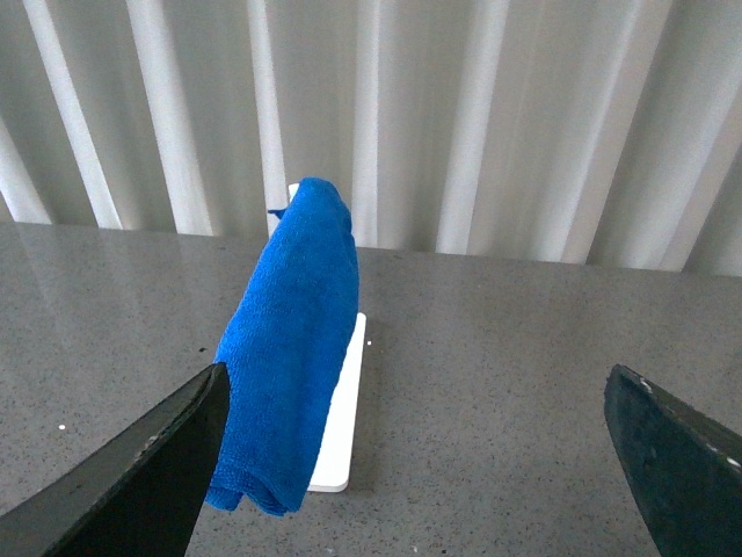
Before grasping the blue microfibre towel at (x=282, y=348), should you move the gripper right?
No.
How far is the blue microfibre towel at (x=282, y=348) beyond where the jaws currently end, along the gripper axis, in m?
The blue microfibre towel at (x=282, y=348): 0.131 m.
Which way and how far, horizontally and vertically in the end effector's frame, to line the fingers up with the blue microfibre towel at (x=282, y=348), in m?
You'd move 0.058 m left and 0.092 m down.
